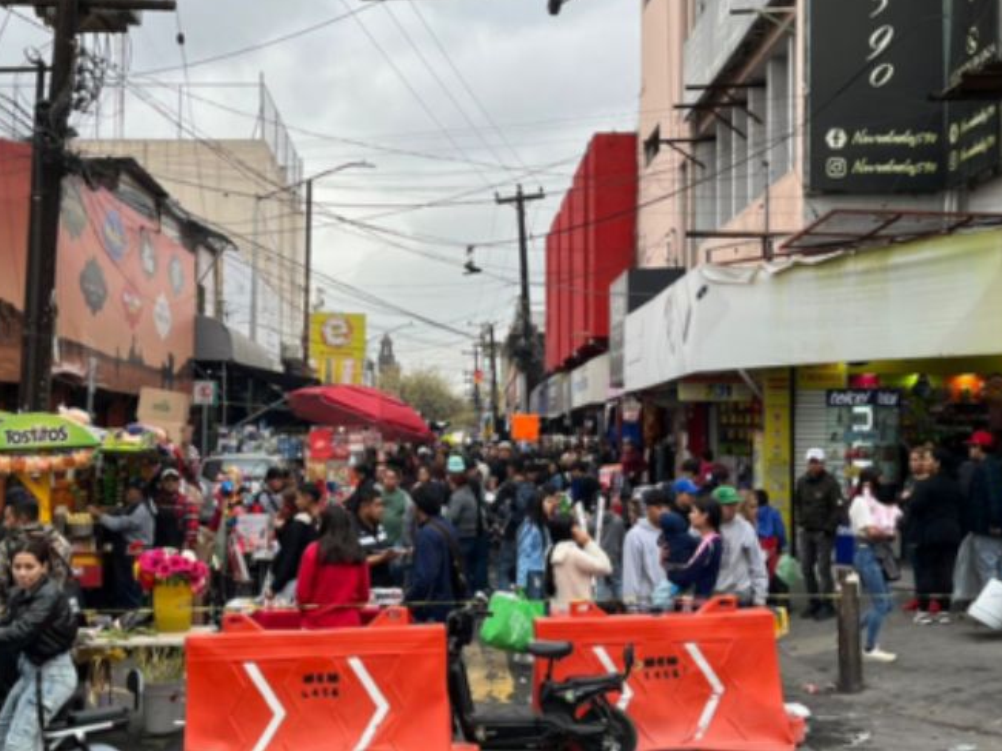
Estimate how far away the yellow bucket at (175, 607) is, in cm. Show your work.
Edges: (173, 581), (173, 633)
True size ≈ 38.1 cm
Size in the image = 633 - 581 = 52 px
Focal length ≈ 1280 px
Depth = focal length × true size / size in the image = 1280 × 38.1 / 52 = 937.8 cm
